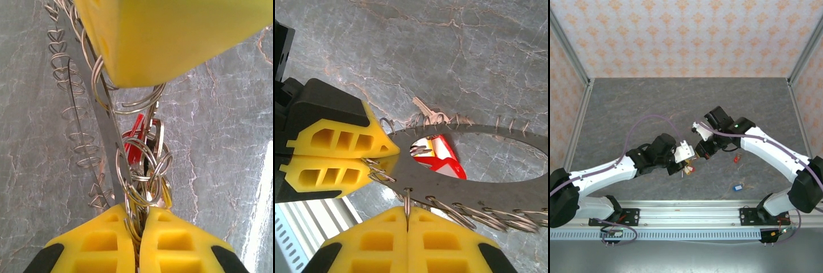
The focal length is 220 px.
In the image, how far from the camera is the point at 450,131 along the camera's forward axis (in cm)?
22.2

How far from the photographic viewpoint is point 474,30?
231 millimetres

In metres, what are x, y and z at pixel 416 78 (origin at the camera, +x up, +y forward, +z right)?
(0.067, 0.256, 0.005)

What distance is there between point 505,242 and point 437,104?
156 mm

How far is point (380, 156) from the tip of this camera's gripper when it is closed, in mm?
51

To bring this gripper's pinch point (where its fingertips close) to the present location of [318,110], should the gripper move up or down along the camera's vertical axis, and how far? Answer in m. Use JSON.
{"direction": "up", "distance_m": 0.046}

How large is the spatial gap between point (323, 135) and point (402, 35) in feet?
0.646

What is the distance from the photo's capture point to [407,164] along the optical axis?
13.2cm

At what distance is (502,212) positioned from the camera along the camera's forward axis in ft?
0.303

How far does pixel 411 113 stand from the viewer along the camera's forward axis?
0.258 metres

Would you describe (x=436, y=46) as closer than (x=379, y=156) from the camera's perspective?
No

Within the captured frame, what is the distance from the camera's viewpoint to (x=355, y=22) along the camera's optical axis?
288 millimetres

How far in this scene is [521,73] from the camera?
0.215 m

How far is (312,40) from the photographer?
31.5 cm

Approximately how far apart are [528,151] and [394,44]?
0.625ft

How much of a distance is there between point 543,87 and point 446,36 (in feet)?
0.366

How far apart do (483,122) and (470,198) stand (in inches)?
5.61

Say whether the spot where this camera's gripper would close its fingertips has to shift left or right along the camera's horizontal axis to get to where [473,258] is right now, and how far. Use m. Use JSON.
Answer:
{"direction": "right", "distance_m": 0.017}

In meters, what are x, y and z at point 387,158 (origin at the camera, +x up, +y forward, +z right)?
(-0.014, 0.138, -0.015)

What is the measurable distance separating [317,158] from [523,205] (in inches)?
3.88

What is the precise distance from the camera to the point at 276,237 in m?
0.343

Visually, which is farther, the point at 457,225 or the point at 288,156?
the point at 288,156

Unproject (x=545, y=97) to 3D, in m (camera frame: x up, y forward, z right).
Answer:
(0.036, 0.207, 0.126)

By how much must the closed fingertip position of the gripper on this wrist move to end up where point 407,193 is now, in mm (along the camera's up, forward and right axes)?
(8, 8, -1)

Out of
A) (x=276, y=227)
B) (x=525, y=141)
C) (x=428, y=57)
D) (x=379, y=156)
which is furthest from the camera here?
(x=276, y=227)

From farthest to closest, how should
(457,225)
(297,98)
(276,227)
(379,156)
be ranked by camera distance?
(276,227)
(379,156)
(297,98)
(457,225)

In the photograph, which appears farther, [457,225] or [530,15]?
[530,15]
